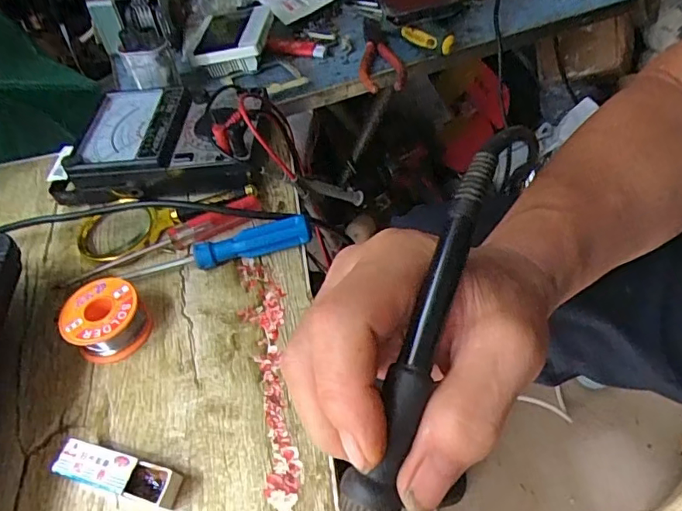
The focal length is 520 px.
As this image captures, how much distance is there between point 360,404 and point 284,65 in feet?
1.726

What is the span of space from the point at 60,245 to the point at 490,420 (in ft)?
1.339

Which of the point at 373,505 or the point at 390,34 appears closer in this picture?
the point at 373,505

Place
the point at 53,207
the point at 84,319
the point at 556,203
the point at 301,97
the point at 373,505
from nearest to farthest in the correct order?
1. the point at 373,505
2. the point at 556,203
3. the point at 84,319
4. the point at 53,207
5. the point at 301,97

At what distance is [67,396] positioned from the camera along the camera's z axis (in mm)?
353

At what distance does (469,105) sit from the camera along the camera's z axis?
94.3 cm

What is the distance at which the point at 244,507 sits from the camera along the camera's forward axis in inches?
11.59

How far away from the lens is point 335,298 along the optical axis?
0.569 ft

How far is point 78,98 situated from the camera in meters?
0.593

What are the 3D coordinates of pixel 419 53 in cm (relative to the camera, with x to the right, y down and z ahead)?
(9.0, -23.2, 59.4)

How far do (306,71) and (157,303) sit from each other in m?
0.345

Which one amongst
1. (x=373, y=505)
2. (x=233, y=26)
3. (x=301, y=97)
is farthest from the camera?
(x=233, y=26)

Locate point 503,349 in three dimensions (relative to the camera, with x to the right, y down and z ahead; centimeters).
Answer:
(5.7, 3.3, 18.1)

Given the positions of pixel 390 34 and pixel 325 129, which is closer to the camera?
pixel 390 34

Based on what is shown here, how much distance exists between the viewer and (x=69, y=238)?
451 millimetres

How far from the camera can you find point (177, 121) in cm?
46.8

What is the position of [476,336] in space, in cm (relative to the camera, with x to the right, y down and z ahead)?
(4.9, 2.9, 18.6)

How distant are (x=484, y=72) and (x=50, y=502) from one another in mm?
867

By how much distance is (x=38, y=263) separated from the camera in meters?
0.438

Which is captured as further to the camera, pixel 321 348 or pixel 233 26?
pixel 233 26

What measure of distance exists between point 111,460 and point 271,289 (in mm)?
152

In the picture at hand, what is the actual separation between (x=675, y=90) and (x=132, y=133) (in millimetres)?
427

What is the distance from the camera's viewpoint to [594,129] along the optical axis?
0.329 m
